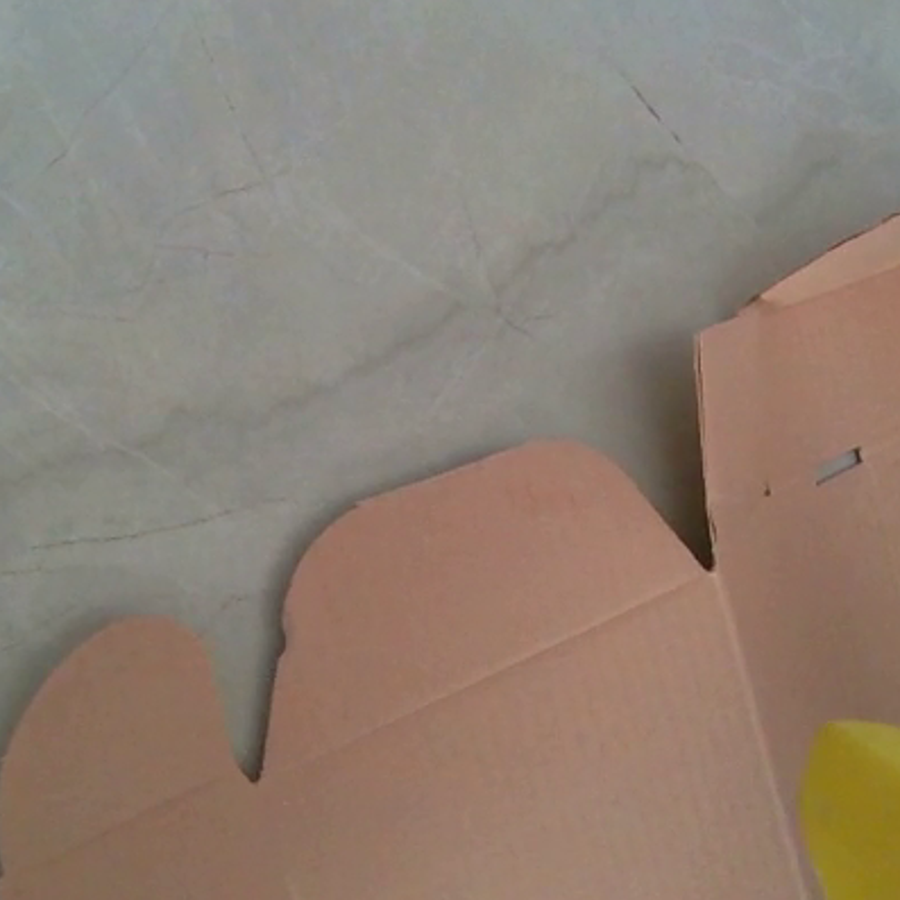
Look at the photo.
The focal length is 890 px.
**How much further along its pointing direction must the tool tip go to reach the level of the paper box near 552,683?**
6.7 cm

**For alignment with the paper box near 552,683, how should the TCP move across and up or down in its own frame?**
right by 3.3 cm, down by 4.8 cm

